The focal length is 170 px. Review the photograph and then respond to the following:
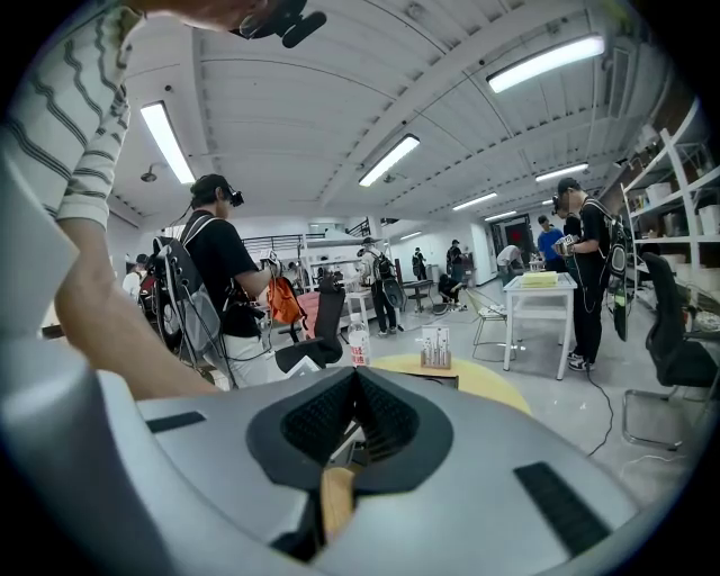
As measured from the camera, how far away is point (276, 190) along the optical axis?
2725 mm

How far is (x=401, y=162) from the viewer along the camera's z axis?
2494 mm

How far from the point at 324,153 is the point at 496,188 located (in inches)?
173.78

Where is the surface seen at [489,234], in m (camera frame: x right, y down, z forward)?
(4.136, -1.624, 4.512)

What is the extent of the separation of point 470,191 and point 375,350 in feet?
14.937

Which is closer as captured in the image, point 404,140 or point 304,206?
point 404,140

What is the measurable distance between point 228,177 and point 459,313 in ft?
15.360

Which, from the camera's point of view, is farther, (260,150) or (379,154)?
(379,154)

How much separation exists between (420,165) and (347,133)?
5.127ft

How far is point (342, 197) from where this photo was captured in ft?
11.530

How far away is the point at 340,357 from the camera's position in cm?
144.7

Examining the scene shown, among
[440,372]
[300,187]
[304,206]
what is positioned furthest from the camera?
[304,206]

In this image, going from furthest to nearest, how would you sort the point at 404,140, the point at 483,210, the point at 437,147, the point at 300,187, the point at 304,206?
the point at 483,210 → the point at 304,206 → the point at 300,187 → the point at 437,147 → the point at 404,140

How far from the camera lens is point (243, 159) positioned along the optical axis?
1711 mm

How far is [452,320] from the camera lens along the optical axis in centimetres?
281.6

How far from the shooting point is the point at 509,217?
159.88 inches

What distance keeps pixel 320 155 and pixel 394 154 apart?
3.505 feet

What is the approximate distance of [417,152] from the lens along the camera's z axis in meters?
2.227

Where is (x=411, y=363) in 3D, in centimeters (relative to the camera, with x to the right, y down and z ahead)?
(18.4, 28.1, 56.3)

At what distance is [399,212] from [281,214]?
3025 millimetres

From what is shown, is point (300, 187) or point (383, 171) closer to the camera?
point (383, 171)

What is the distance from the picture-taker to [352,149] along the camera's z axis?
6.700 feet

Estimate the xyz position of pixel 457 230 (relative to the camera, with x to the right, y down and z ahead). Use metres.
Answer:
(2.914, -1.662, 4.545)
